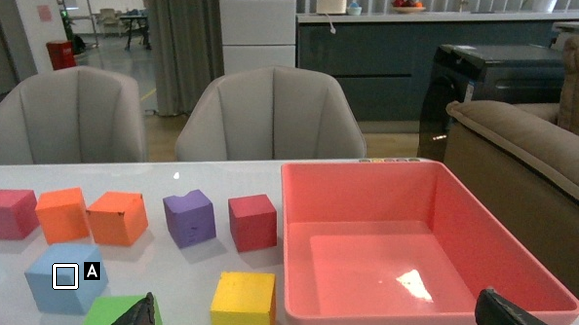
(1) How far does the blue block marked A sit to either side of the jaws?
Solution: 9.2 inches to the left
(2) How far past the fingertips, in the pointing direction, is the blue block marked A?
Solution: 10.3 inches
